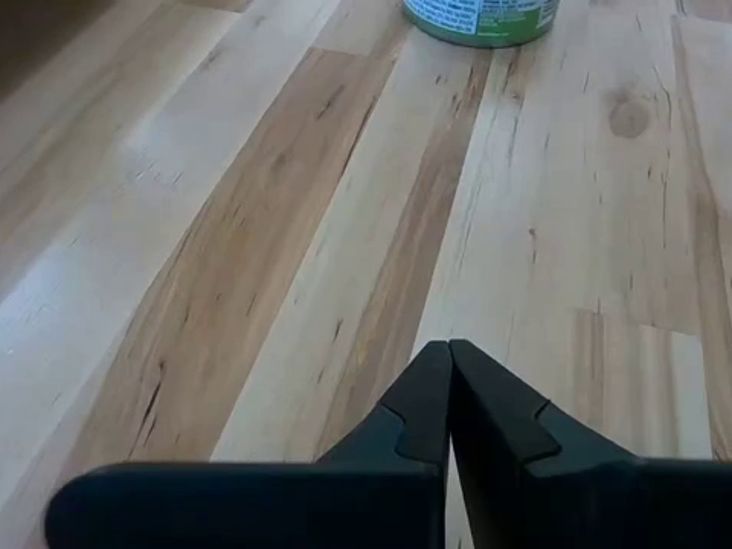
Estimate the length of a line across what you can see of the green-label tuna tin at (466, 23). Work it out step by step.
Physical span ≈ 6.8 cm
Edge pixels: (415, 23), (552, 23)
Span in the image = 552 − 415 = 137 px
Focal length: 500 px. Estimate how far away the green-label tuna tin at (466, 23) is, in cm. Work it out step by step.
Distance from the camera = focal length × physical span / span in the image = 500 × 6.8 / 137 = 24.8 cm
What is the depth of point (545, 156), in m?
0.201
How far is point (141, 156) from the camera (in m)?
0.193
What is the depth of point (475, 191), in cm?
18.9
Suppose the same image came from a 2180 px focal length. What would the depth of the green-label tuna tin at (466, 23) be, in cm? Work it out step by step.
Distance from the camera = focal length × physical span / span in the image = 2180 × 6.8 / 137 = 108.2 cm
